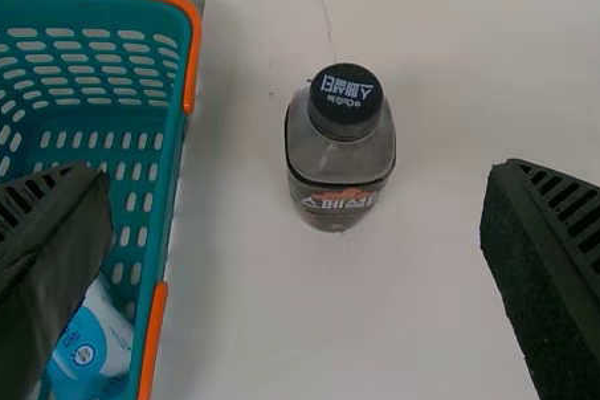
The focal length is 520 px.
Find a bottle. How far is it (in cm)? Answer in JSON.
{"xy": [342, 152], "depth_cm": 28.2}
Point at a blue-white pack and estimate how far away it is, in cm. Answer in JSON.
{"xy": [92, 355], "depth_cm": 43.2}
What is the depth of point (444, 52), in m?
0.486
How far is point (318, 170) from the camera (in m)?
0.291
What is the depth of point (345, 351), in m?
0.372
